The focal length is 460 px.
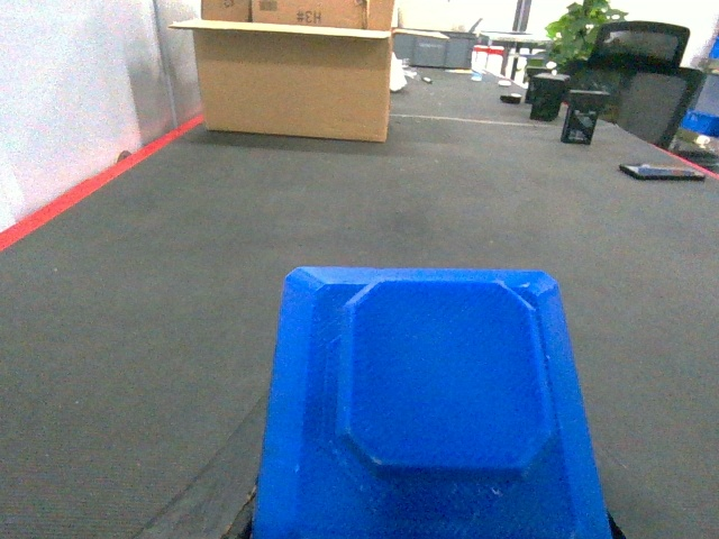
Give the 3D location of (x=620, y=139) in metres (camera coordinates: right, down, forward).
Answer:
(0.740, -0.419, 1.341)

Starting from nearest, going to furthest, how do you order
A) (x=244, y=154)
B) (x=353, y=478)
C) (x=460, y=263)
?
(x=353, y=478) → (x=460, y=263) → (x=244, y=154)

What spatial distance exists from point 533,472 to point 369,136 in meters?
1.14

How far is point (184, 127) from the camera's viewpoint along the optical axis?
3.919 feet

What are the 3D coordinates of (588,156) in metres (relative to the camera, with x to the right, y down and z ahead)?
(0.553, -0.317, 1.153)

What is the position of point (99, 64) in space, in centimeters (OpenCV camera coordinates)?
(-51.2, -40.9, 85.2)

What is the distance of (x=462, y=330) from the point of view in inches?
2.65

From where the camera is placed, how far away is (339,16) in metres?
1.02

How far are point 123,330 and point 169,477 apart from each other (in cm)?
19.3

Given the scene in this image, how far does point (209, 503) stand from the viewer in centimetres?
6.1

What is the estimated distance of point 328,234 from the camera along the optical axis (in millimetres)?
674

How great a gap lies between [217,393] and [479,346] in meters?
0.36

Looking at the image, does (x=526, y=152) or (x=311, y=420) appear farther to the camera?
(x=526, y=152)

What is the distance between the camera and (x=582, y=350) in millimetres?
461

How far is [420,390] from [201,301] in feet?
1.58

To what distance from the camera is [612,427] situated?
14.77 inches

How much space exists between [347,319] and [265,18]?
117.1 cm

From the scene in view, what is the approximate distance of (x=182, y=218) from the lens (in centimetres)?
69.8

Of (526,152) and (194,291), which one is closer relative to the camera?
(194,291)

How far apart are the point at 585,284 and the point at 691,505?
0.31 m

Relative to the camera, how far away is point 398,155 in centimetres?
105.4

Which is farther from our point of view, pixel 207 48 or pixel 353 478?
pixel 207 48

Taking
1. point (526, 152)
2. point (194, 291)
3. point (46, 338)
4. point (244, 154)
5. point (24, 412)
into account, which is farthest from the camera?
point (526, 152)
